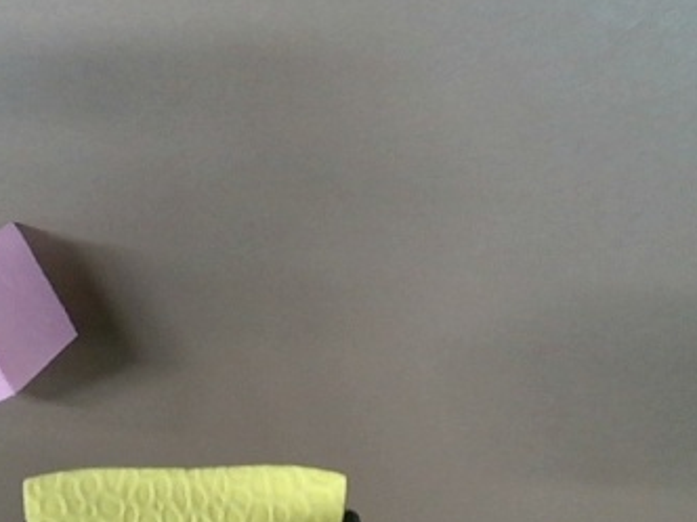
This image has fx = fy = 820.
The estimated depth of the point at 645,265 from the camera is 33.3 centimetres.
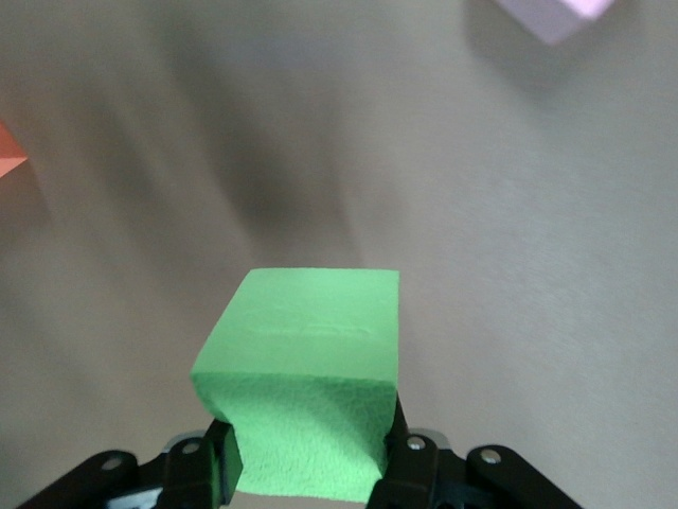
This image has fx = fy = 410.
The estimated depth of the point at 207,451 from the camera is 11.3 centimetres.
